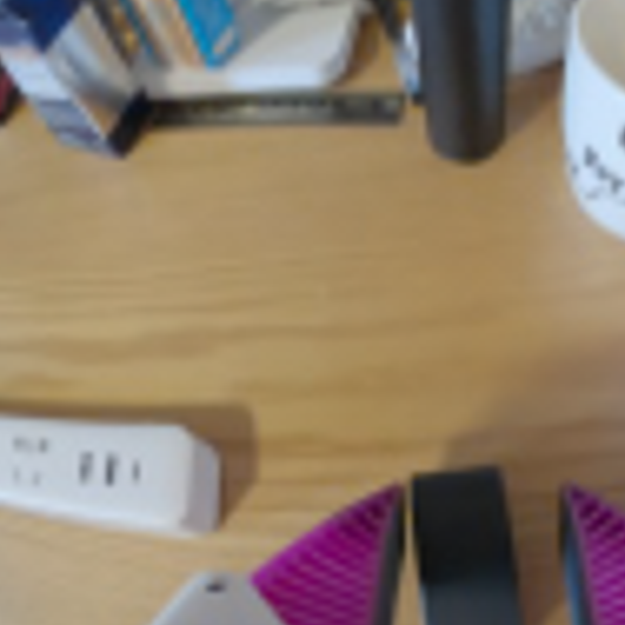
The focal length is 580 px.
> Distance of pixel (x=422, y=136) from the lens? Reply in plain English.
Roughly 0.282 meters.
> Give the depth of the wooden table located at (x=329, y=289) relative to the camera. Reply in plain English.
I'd estimate 0.260 meters.
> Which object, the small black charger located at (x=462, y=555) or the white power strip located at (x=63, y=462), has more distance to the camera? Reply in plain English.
I think the white power strip.
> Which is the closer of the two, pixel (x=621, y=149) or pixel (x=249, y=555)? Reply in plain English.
The closer one is pixel (x=621, y=149).
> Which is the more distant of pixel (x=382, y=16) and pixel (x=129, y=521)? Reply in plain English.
My answer is pixel (x=382, y=16).
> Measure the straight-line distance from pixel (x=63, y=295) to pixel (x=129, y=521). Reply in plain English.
Somewhere around 0.142 meters.
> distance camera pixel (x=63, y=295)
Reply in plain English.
0.304 meters, roughly.
